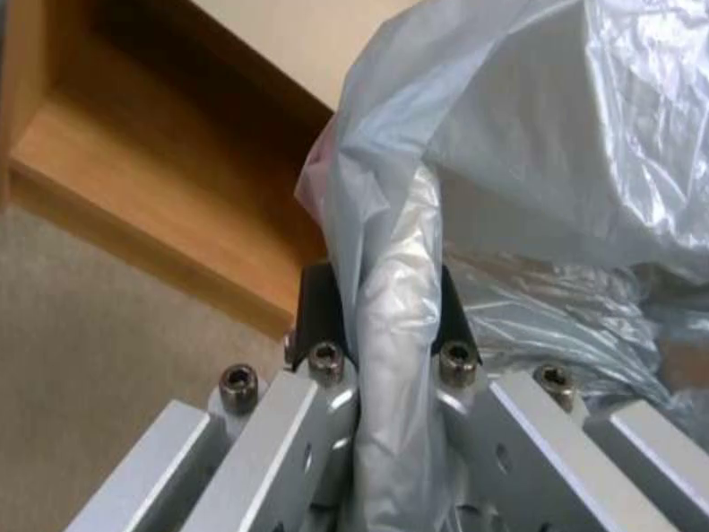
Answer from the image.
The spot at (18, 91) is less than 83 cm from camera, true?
yes

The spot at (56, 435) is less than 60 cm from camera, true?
yes

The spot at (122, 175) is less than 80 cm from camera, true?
yes

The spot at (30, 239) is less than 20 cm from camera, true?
no

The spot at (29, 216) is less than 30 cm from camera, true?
no

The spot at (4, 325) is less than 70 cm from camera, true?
yes

